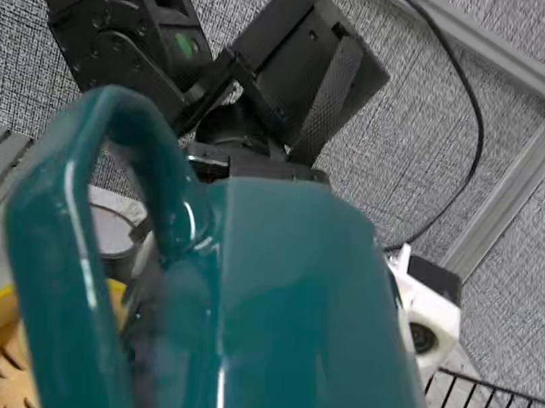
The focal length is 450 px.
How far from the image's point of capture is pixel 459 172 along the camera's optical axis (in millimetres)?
794

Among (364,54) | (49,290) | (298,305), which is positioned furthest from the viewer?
(364,54)

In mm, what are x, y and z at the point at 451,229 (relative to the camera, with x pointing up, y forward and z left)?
(-49, 843, -340)

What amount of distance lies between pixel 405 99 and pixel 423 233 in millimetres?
244

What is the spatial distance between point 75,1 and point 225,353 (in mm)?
240

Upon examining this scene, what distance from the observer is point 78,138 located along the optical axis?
0.069 meters

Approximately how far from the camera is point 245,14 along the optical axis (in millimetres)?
647

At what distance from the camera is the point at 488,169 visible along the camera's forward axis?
0.799 meters

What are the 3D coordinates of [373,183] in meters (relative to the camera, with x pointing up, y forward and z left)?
(0.029, 0.781, -0.175)

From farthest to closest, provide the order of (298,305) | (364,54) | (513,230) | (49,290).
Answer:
(513,230) → (364,54) → (298,305) → (49,290)

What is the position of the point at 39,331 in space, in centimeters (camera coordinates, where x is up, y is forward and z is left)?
(-1.6, 6.0, 3.1)

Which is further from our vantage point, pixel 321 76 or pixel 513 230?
pixel 513 230

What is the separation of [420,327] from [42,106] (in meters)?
0.619

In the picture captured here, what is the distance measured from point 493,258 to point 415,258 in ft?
2.265

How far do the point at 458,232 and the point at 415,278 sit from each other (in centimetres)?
70.4

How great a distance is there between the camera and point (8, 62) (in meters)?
0.628

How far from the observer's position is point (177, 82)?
26.2cm

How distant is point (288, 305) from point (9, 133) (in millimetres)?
686

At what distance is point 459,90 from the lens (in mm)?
732

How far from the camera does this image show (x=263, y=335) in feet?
0.247

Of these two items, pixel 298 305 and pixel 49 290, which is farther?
pixel 298 305

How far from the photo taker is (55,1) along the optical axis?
258 millimetres
